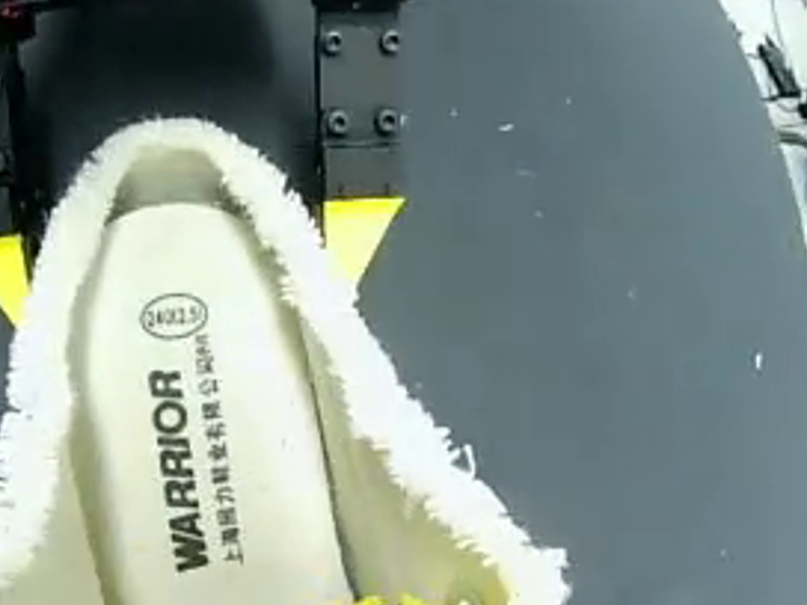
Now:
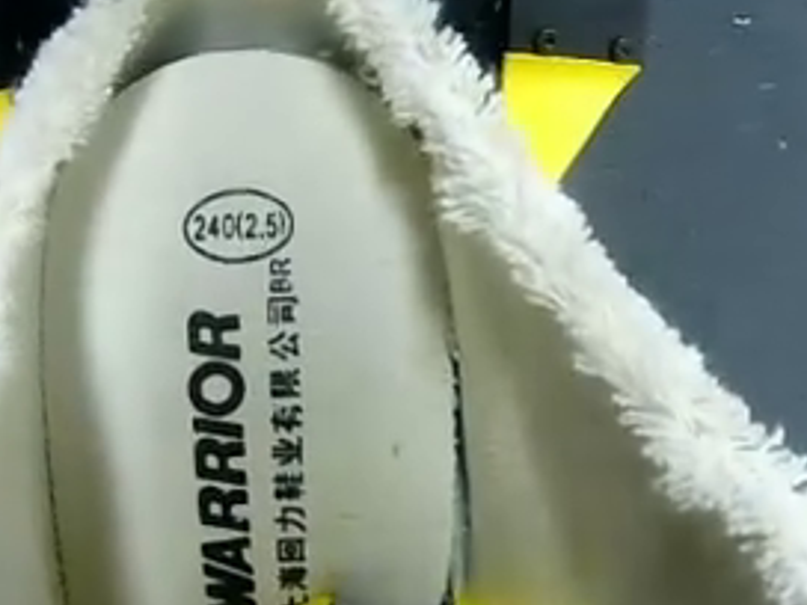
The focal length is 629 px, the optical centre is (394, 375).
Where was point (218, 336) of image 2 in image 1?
[167, 385]
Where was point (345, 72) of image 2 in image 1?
[233, 215]
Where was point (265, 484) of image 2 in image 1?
[206, 475]
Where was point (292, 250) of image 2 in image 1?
[208, 328]
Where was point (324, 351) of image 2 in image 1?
[234, 388]
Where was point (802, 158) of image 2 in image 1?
[556, 223]
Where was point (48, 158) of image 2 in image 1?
[77, 286]
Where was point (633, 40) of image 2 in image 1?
[399, 183]
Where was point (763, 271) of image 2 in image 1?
[528, 307]
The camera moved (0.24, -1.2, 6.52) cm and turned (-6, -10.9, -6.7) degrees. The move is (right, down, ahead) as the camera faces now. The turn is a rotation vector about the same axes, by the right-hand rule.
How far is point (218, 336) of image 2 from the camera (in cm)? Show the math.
Match in image 1: (167, 385)
Lens distortion: too large to triangulate
Estimated depth ≈ 9.5 cm
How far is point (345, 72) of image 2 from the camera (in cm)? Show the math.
Match in image 1: (233, 215)
Lens distortion: too large to triangulate
Estimated depth ≈ 9.5 cm
